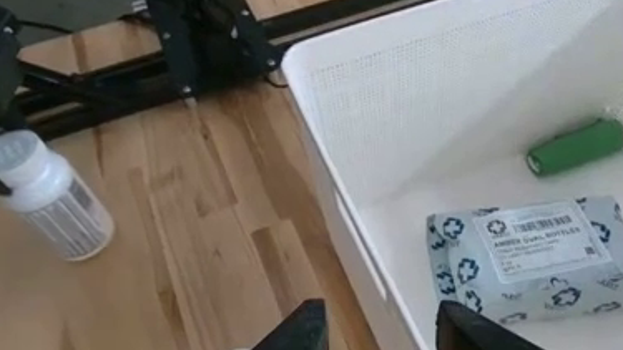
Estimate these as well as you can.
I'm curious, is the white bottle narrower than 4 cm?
No.
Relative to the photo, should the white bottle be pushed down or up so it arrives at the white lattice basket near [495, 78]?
Up.
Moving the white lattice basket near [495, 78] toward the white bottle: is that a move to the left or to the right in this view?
Left.
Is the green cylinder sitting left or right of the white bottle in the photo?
Right.
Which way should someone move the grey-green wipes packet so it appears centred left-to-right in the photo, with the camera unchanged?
Left.
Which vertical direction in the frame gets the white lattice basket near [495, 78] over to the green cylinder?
Down.
